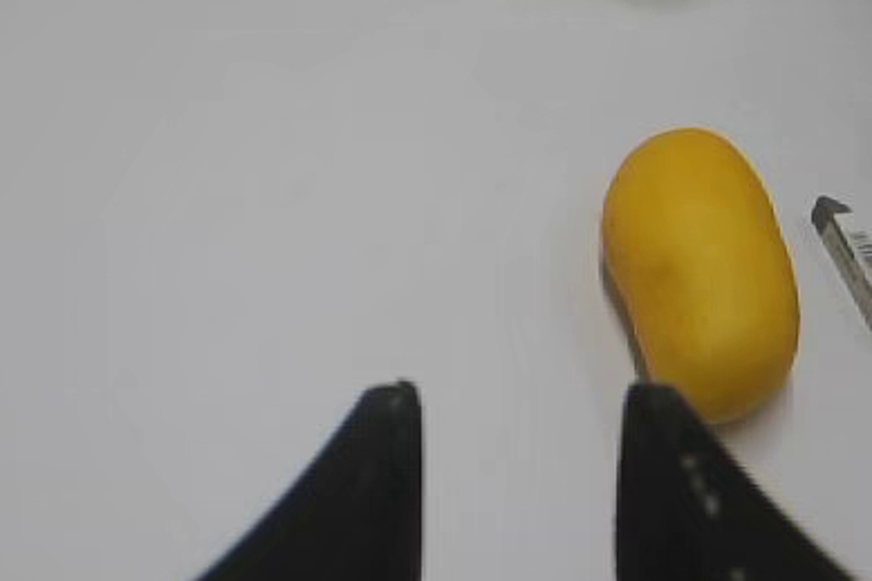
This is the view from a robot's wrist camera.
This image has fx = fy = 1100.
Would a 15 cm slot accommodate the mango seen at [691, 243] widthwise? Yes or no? Yes
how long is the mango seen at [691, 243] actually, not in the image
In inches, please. Around 4.2 in
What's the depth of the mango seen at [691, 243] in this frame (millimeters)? Around 381 mm
